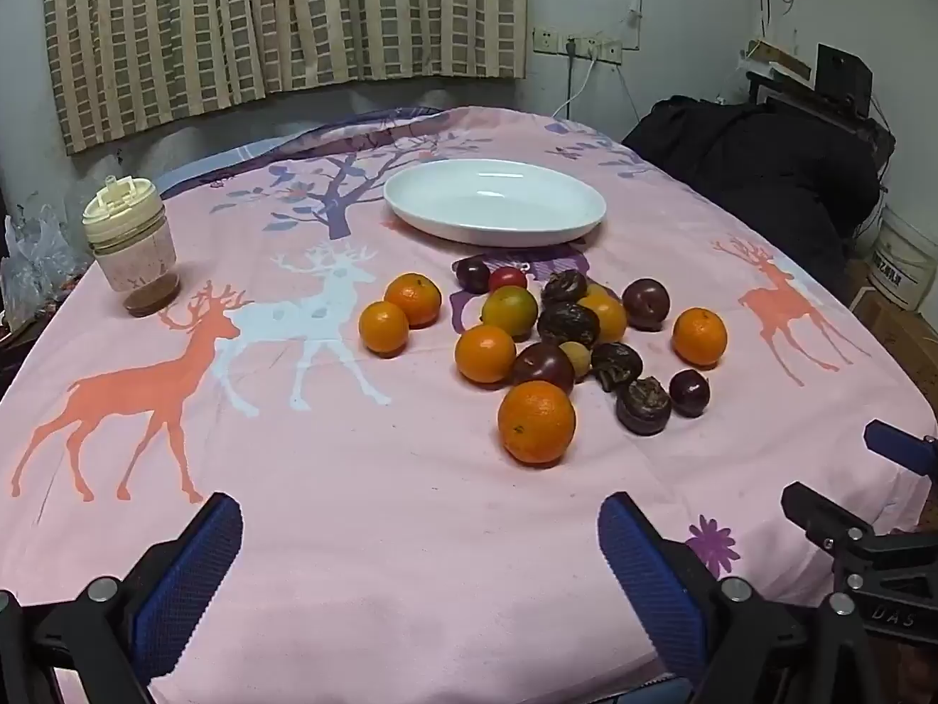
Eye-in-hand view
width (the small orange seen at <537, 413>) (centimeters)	4.1
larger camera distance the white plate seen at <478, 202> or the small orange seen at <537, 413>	white plate
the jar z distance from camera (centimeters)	29.7
